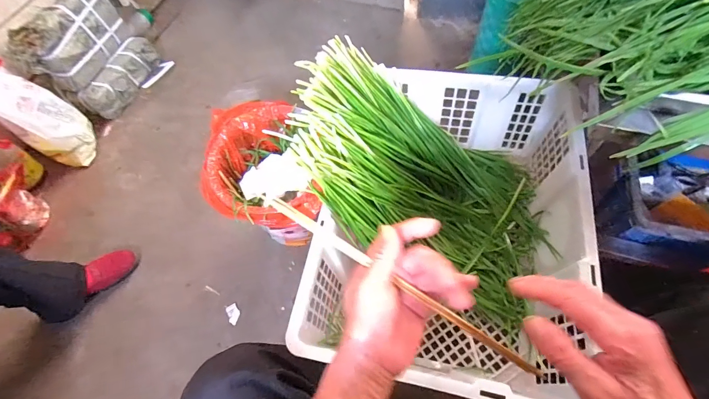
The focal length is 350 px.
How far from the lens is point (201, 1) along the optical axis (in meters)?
1.340

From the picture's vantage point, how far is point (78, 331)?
2.561ft

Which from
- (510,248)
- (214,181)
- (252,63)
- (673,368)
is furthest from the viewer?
(252,63)

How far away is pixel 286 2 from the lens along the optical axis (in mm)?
1381

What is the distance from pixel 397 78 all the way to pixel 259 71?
29.39 inches

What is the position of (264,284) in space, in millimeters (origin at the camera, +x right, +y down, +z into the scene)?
(-228, 216, 885)

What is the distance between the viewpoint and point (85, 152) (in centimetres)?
102.8

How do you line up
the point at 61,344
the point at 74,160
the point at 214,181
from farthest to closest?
the point at 74,160 → the point at 61,344 → the point at 214,181

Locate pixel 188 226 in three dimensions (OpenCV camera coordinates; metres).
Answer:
(-0.444, 0.074, 0.936)

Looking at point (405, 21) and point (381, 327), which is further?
point (405, 21)

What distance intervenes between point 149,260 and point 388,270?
808 mm

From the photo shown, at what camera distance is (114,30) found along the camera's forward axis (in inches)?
44.80

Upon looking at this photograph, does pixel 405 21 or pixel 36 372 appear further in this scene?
pixel 405 21

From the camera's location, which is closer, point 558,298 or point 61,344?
point 558,298

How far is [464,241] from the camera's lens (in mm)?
580

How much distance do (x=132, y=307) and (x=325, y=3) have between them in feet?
4.016

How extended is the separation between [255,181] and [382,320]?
0.542m

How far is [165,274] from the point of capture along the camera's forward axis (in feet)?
2.822

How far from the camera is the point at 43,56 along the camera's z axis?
3.120ft

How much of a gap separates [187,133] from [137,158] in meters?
0.167

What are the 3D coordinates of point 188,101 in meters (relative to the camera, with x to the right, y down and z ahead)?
(-0.533, -0.314, 1.127)

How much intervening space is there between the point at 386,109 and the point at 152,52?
1053 millimetres

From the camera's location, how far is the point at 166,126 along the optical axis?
3.591ft
